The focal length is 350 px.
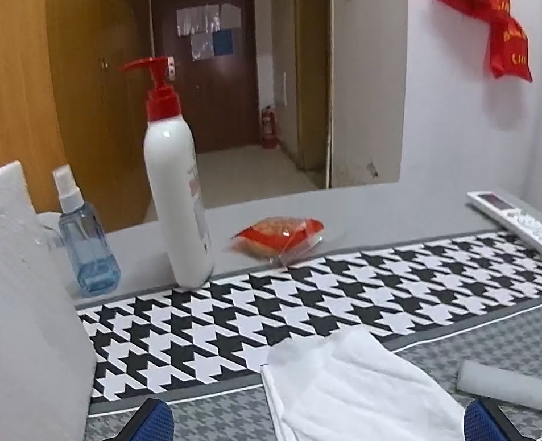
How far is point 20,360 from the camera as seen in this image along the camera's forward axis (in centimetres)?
13.7

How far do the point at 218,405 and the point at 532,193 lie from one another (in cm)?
190.0

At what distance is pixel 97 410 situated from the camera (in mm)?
192

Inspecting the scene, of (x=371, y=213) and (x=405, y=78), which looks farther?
(x=405, y=78)

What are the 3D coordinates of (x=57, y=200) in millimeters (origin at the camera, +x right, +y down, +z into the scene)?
(-847, -127, 1213)

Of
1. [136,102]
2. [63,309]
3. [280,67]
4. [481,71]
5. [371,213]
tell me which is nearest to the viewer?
[63,309]

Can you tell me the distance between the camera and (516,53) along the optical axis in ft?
3.41

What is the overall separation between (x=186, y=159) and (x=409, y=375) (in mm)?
220

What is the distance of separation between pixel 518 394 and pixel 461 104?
4.437 feet

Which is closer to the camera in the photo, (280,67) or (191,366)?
(191,366)

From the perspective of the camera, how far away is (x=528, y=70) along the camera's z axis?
107.6cm

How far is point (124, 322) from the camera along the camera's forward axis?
27.2cm

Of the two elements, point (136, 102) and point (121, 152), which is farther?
point (136, 102)

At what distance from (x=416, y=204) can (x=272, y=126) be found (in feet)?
10.80

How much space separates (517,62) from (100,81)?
192.2 cm

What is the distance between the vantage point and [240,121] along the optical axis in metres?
3.69

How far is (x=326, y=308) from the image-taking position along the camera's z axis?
10.33 inches

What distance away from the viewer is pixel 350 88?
167.8 cm

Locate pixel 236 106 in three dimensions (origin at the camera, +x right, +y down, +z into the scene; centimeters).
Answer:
(-38.9, -122.6, 361.2)

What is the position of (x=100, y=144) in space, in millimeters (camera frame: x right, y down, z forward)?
(-855, -415, 1594)

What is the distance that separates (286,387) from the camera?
188 mm

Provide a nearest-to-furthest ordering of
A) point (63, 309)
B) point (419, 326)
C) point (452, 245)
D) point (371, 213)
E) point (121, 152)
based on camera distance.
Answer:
1. point (63, 309)
2. point (419, 326)
3. point (452, 245)
4. point (371, 213)
5. point (121, 152)

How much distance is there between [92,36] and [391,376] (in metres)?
1.93
